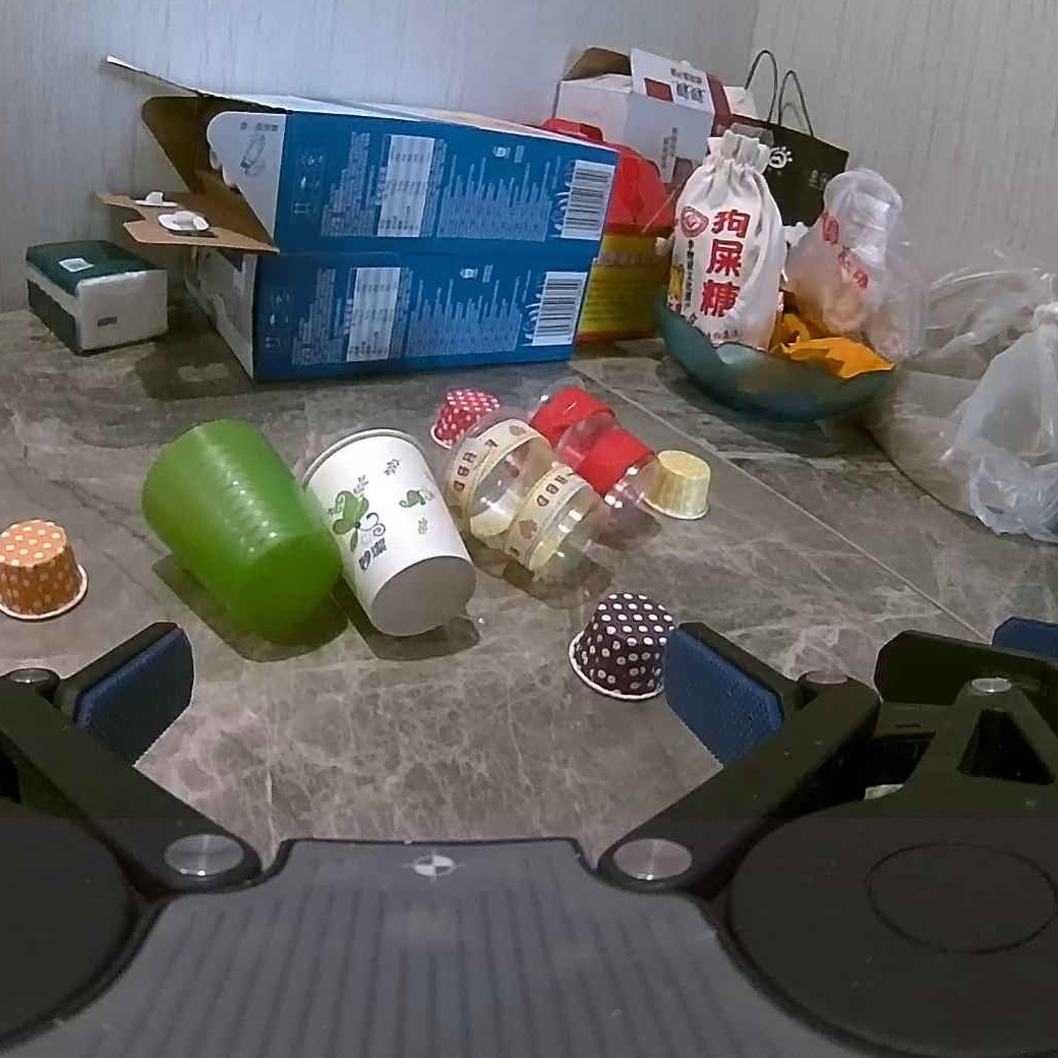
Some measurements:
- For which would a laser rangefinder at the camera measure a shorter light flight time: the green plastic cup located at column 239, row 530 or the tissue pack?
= the green plastic cup
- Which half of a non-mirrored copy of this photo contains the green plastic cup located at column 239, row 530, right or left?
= left
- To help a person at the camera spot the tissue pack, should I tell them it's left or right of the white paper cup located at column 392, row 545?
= left
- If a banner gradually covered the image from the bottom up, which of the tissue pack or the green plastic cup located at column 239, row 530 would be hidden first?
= the green plastic cup
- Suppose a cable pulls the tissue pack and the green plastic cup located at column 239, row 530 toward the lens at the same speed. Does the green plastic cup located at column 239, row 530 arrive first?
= yes
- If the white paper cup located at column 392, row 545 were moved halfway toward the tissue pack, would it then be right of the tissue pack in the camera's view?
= yes
